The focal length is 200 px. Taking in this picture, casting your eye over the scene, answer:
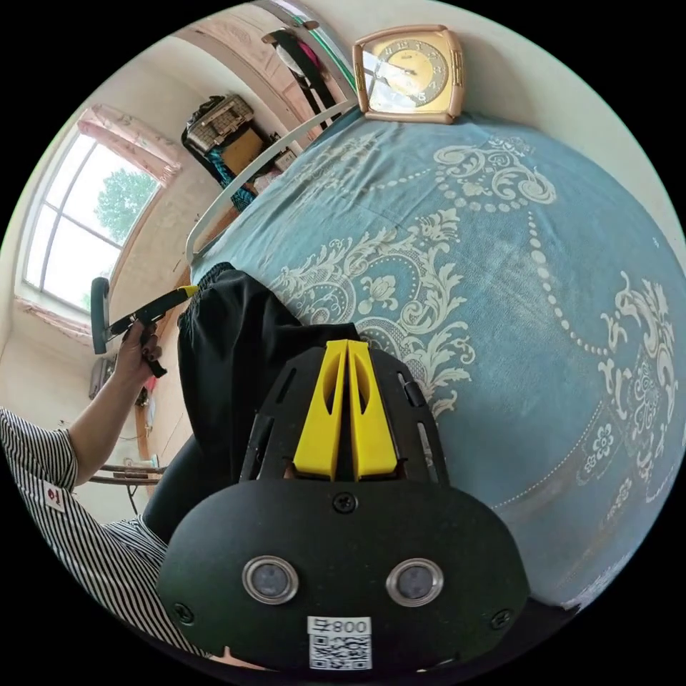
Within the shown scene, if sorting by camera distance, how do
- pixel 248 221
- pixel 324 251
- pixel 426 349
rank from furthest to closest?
pixel 248 221 → pixel 324 251 → pixel 426 349

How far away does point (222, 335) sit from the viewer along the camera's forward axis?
365mm

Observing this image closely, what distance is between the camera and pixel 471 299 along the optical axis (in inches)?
8.54

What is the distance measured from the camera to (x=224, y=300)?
1.210 feet

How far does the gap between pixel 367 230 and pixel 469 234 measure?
0.557ft

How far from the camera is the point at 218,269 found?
417 mm

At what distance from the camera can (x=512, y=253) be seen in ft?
0.66

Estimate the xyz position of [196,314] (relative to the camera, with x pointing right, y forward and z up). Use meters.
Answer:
(-0.339, 0.376, 0.079)

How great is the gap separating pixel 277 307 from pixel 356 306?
5.02 inches

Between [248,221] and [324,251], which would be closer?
[324,251]

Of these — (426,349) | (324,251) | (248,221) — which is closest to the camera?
(426,349)

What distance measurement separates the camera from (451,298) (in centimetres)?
22.9

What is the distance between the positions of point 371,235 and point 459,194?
181mm

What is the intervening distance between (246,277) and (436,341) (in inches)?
13.56

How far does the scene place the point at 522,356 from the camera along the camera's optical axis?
176 mm

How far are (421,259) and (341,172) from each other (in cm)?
38.6

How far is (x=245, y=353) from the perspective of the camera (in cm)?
31.4

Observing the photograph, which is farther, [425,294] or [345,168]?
[345,168]

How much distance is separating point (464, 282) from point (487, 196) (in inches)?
7.64

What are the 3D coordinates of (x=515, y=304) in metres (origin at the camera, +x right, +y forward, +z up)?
(0.208, 0.190, 0.054)

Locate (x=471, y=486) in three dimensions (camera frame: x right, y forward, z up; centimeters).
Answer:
(13.9, 16.6, -15.3)

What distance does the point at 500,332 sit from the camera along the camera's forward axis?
194mm

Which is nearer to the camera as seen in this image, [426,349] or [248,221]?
[426,349]
